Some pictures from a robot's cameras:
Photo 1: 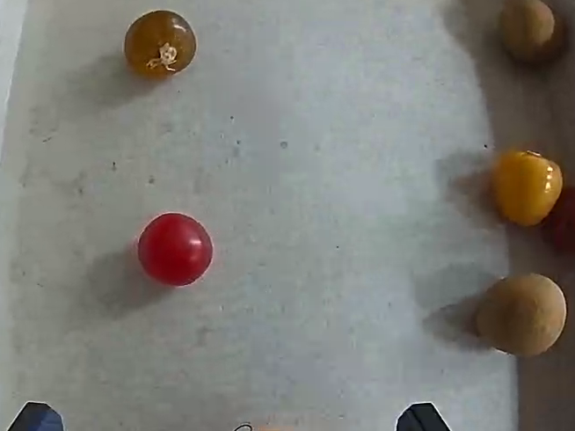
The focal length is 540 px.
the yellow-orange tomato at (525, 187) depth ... 148mm
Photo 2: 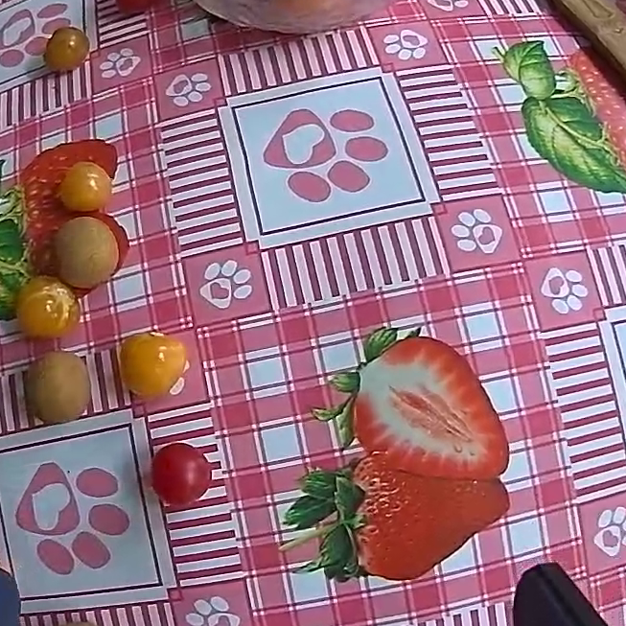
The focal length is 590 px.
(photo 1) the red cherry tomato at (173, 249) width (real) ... 21mm
